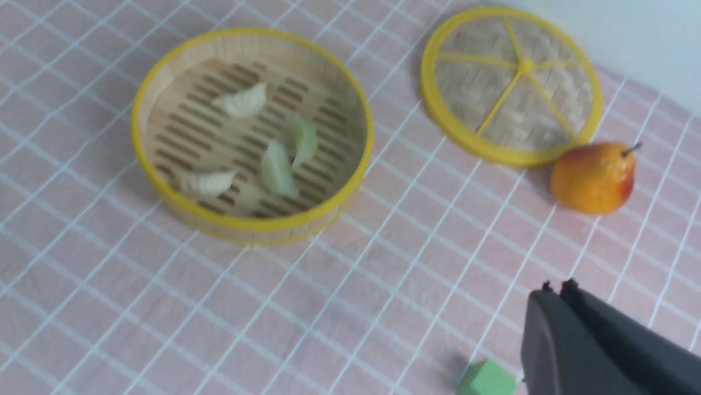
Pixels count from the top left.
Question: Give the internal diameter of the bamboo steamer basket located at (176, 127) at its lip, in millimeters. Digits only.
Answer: 209

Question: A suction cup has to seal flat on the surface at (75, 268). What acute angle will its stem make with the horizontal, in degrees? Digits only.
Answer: 90

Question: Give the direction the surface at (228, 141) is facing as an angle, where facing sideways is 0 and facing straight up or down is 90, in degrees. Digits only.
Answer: 86

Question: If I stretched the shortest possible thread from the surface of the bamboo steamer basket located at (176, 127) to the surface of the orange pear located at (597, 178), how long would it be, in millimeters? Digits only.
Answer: 199

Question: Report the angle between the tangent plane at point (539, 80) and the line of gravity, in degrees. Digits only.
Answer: 86

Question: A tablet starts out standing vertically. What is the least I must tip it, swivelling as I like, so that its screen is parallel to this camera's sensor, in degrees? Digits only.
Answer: 67

